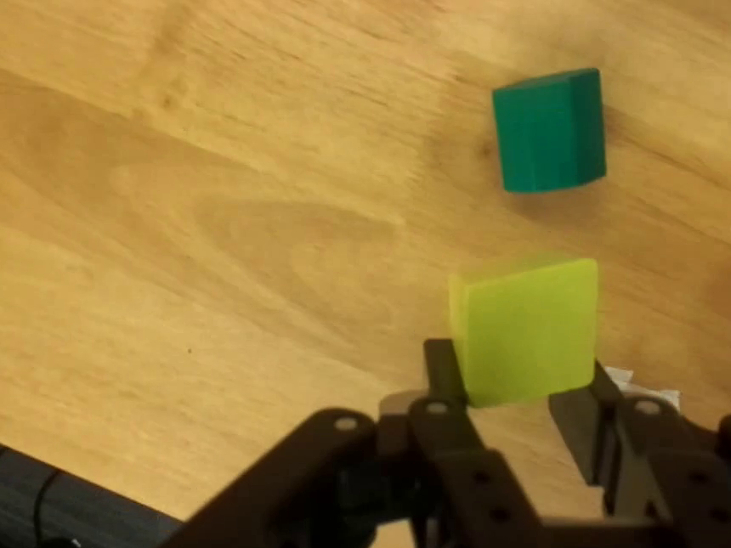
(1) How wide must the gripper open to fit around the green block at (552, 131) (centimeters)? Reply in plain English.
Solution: To grasp the green block at (552, 131), the gripper must open about 3.8 cm.
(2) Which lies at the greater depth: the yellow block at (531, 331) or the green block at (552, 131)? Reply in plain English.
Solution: When the yellow block at (531, 331) and the green block at (552, 131) are compared by camera distance, the farther is the green block.
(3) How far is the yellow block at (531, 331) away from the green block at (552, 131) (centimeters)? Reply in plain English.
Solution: The straight-line distance between the yellow block at (531, 331) and the green block at (552, 131) is 10.2 cm.
